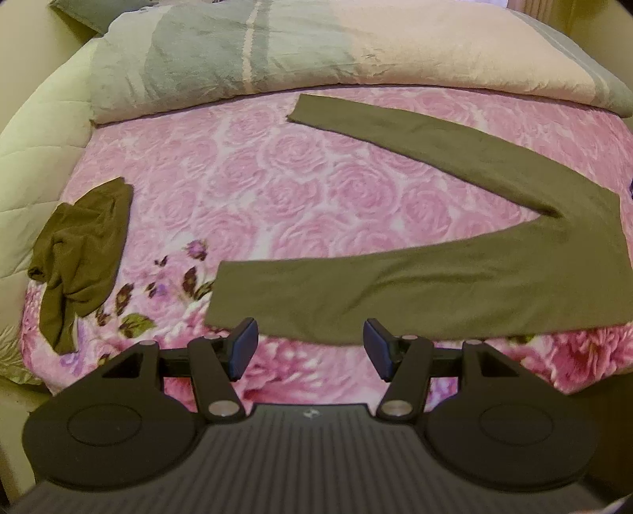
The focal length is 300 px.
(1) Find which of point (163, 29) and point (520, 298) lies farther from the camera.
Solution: The farther one is point (163, 29).
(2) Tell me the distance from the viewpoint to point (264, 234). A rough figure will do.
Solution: The depth is 49 cm.
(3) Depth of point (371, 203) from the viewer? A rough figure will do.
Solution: Point (371, 203) sits about 49 cm away.
